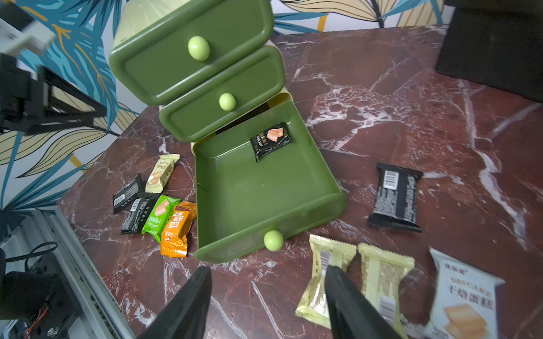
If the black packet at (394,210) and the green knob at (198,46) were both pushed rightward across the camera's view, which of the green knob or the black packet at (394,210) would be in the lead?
the black packet
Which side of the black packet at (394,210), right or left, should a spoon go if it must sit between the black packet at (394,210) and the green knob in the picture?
left
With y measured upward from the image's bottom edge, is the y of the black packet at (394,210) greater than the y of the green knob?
no
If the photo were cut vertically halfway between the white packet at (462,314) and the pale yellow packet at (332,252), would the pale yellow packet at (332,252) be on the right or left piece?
left
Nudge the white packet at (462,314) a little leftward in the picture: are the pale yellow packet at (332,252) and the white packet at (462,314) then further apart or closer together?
closer together
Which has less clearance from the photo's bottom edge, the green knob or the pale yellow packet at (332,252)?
the pale yellow packet
